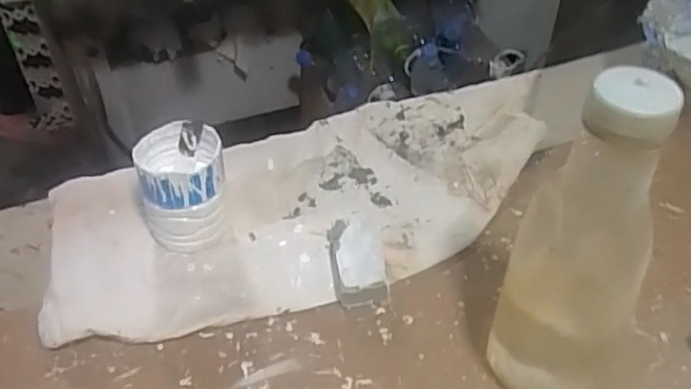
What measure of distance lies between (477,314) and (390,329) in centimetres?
6.5

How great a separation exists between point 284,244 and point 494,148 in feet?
0.744

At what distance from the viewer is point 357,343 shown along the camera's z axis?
45.7 centimetres

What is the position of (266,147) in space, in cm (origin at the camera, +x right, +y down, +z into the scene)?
(-7.6, -4.6, 62.3)

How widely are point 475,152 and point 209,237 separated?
259 millimetres

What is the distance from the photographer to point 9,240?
54.2 centimetres

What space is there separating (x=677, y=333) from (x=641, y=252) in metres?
0.169

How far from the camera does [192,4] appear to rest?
3.710 feet

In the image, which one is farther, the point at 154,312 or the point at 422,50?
the point at 422,50

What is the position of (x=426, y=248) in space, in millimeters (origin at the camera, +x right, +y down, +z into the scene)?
(66, 43, 518)

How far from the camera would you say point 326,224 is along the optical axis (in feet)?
1.756

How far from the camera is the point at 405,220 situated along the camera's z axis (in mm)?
535

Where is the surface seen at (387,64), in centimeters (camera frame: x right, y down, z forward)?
(8.7, -26.9, 133.2)

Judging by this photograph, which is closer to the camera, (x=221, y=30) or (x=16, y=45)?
(x=16, y=45)

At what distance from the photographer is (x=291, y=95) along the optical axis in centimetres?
165.5

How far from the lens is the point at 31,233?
0.543 metres

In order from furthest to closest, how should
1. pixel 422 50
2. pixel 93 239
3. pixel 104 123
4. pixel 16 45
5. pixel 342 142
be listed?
pixel 104 123 → pixel 422 50 → pixel 16 45 → pixel 342 142 → pixel 93 239

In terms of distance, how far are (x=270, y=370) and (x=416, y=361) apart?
101mm

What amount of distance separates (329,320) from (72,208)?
252 mm

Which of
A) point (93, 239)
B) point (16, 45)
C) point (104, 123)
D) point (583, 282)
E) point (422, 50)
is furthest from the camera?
point (104, 123)

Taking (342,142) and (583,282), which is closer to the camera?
(583,282)

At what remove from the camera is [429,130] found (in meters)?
0.619

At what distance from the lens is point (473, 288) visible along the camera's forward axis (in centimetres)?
49.1
